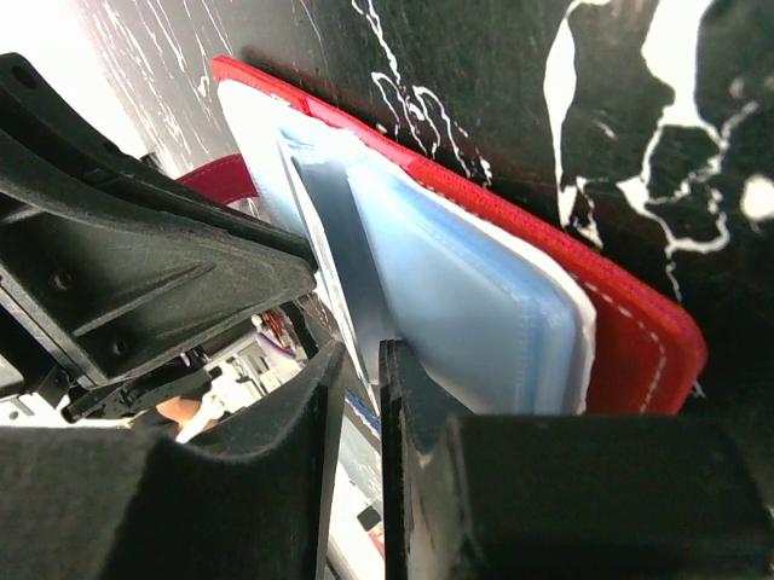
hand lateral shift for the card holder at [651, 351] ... 4.2 cm right.
